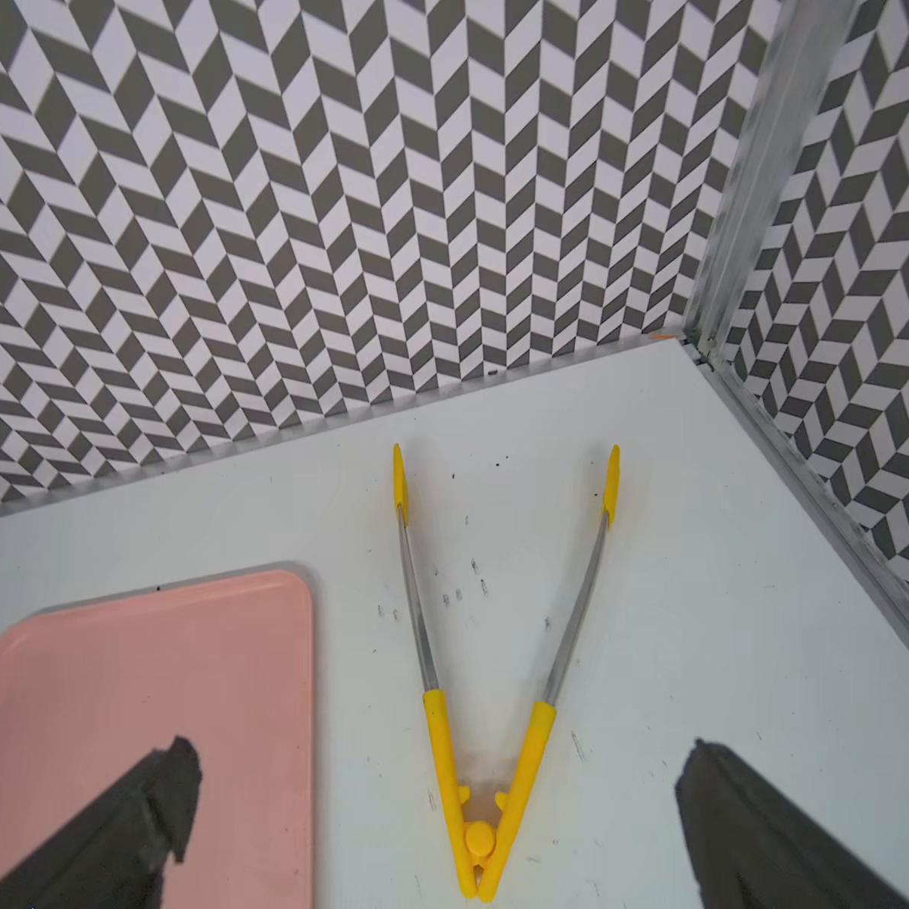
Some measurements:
Is the pink tray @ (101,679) leftward or rightward of the gripper?
left

Along the gripper's pointing direction, would the pink tray lie beyond a 0.4 m advance?
nope

